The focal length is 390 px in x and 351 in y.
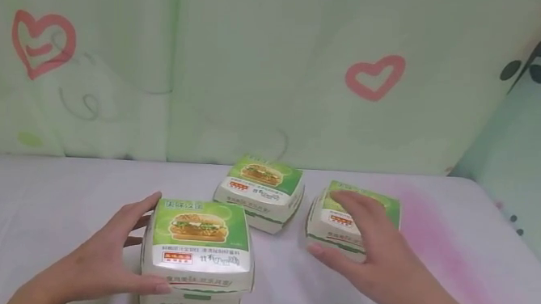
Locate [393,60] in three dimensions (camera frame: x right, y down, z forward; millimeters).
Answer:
(169, -145, 654)

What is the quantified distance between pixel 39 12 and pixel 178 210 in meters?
0.380

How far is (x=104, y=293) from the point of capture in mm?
350

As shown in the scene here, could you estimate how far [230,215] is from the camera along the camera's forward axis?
44.5cm

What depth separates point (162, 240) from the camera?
39.9 centimetres

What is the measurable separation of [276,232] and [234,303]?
185 mm

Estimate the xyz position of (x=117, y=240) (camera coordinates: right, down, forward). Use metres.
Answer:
(-0.156, 0.102, 0.381)

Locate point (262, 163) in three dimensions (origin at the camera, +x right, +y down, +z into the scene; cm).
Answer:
(-1.4, 2.1, 64.3)

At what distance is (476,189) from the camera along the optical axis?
81.2 cm

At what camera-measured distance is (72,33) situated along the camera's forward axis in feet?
1.792

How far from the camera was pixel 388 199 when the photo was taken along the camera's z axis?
0.618m

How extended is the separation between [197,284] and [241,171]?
0.262 metres

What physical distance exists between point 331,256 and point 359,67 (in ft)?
1.128

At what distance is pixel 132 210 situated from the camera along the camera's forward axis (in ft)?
1.371

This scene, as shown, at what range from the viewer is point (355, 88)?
674 mm

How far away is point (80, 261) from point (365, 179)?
559 millimetres

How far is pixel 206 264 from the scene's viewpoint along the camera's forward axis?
38.7 centimetres
